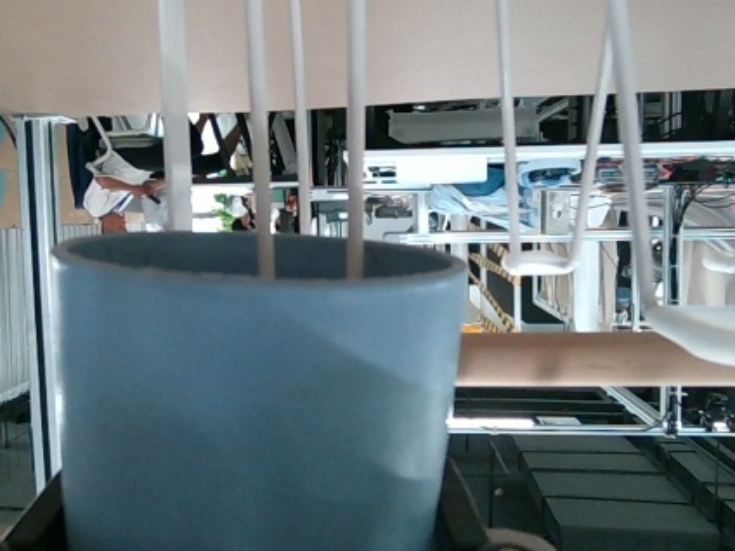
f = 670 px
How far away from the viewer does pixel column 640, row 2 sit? Somewhere near 17.9in.
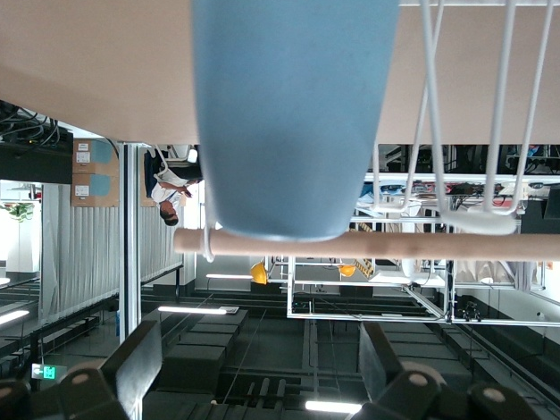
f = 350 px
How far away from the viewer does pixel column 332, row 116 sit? Somewhere near 4.8in.
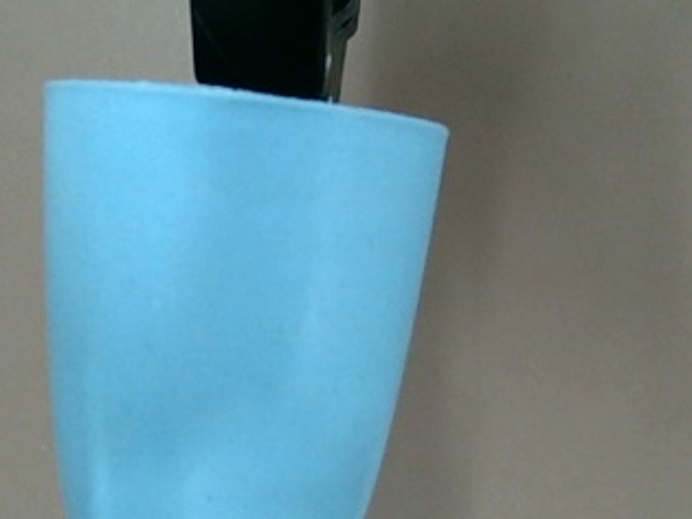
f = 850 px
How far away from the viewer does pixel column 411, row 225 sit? Somewhere near 6.2in.
